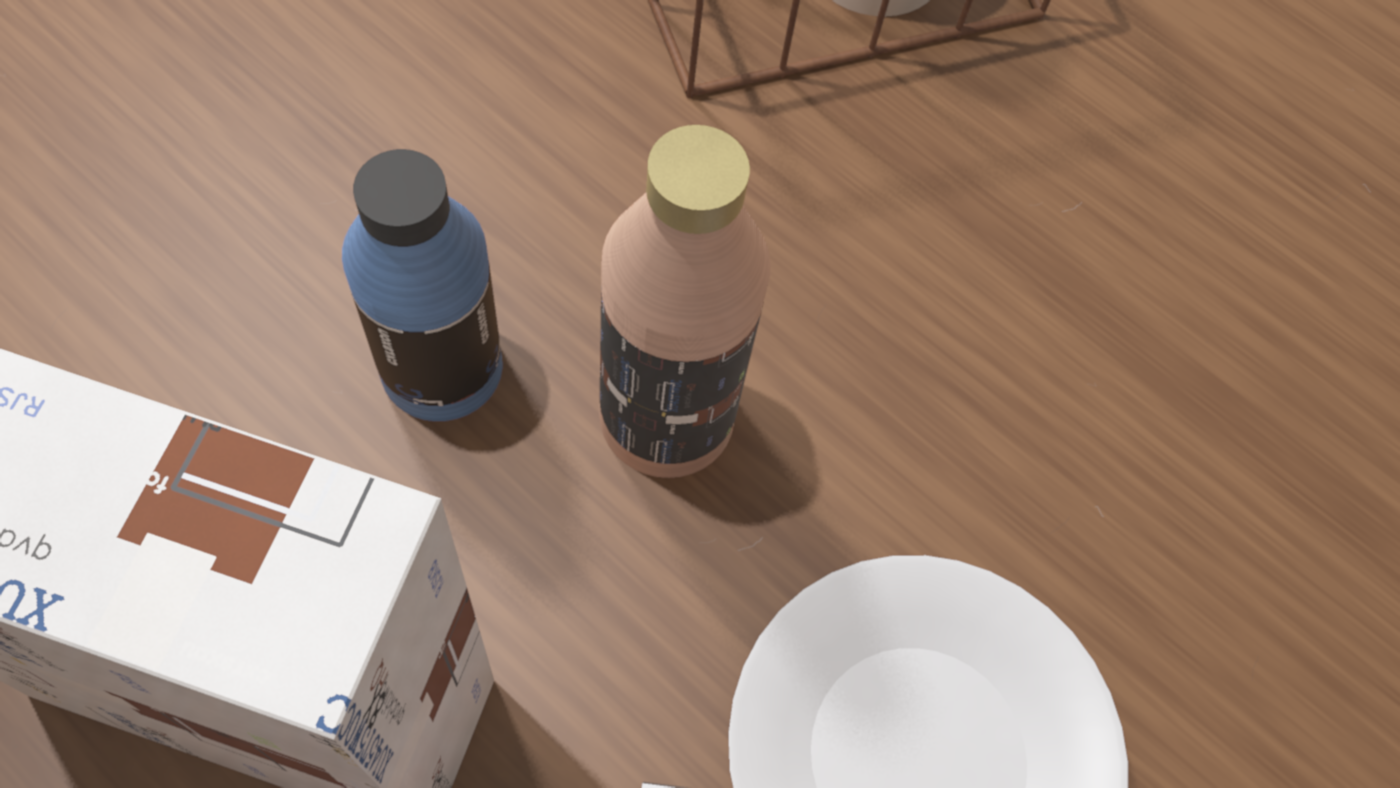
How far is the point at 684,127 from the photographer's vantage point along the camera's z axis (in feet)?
1.282

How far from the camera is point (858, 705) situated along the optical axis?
49.7 centimetres

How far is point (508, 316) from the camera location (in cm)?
56.0

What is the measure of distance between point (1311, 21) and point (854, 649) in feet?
1.362

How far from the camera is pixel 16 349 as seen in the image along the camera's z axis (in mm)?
537

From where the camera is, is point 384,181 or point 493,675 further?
point 493,675

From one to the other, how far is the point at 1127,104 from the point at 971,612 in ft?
0.912

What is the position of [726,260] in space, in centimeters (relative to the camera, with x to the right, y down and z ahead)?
(0.8, -4.1, 40.7)

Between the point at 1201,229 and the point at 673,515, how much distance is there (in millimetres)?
284

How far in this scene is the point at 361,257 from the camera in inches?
17.60

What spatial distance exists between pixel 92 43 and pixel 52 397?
1.142 ft

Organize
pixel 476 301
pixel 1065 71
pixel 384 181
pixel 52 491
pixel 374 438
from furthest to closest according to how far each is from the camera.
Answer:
pixel 1065 71 > pixel 374 438 > pixel 476 301 > pixel 384 181 > pixel 52 491

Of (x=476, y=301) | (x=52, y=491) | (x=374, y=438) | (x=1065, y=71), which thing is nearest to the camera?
(x=52, y=491)

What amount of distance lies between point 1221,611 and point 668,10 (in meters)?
0.372

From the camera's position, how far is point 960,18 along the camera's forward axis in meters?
0.632

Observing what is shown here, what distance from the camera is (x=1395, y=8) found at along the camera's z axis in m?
0.674

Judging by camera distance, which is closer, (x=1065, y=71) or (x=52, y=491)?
(x=52, y=491)

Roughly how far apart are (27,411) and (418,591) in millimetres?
104

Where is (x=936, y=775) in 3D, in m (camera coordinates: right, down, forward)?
(0.088, 0.142, 0.488)

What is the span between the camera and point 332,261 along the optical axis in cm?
56.5

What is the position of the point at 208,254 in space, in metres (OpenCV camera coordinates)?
(-0.211, -0.060, 0.562)

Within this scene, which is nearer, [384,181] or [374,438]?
[384,181]

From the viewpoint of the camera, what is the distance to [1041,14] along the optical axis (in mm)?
648
